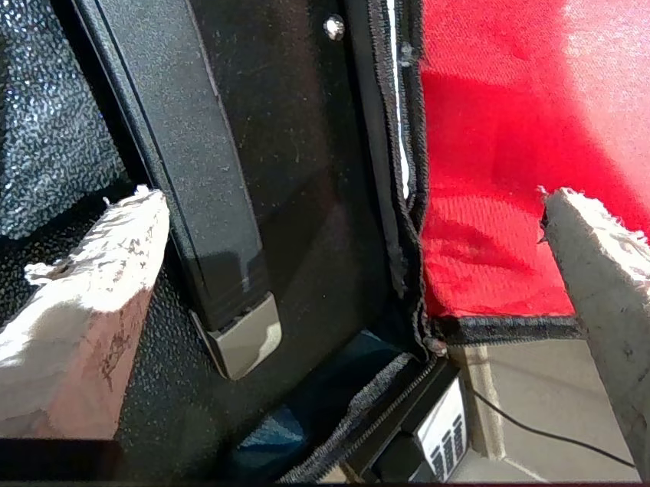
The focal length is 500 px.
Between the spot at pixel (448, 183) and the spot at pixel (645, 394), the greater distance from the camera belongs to the spot at pixel (448, 183).
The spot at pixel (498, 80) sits 18.8cm from the camera.
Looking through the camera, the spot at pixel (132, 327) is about 9.1cm away.
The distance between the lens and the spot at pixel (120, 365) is 8.6cm.
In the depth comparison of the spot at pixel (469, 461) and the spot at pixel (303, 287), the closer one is the spot at pixel (303, 287).
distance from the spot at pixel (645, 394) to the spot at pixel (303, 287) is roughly 13.5cm
